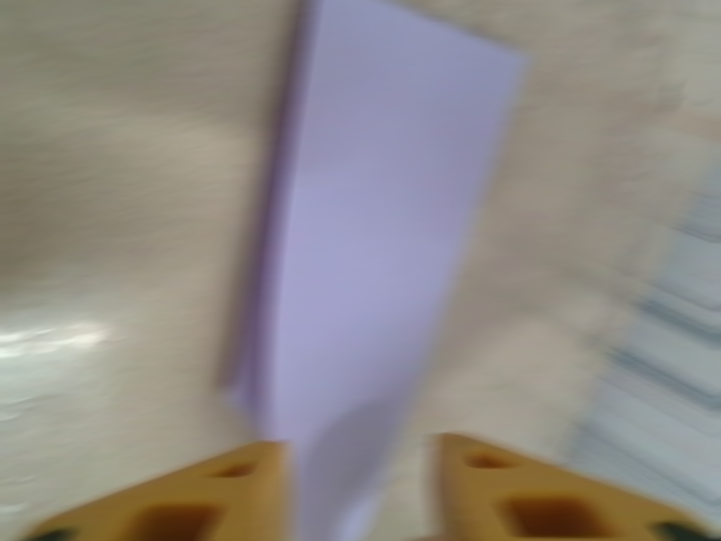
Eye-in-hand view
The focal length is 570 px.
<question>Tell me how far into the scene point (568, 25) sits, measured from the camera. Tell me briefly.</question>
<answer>Around 7.8 in.</answer>
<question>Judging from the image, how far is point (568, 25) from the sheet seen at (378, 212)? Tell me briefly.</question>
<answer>Roughly 4.2 in in a straight line.</answer>
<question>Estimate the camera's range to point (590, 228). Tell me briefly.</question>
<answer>Looks like 13.6 in.</answer>
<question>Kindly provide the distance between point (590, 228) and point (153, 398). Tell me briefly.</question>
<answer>Straight line: 11.6 in.</answer>
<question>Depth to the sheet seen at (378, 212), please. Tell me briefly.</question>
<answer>Close to 6.2 in.</answer>
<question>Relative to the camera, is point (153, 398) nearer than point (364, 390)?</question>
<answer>Yes.</answer>
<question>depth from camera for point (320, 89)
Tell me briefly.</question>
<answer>4.7 in, roughly.</answer>
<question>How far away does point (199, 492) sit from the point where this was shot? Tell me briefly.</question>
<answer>About 2.9 in from the camera.</answer>
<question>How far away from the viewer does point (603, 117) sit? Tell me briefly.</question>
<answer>Close to 10.7 in.</answer>
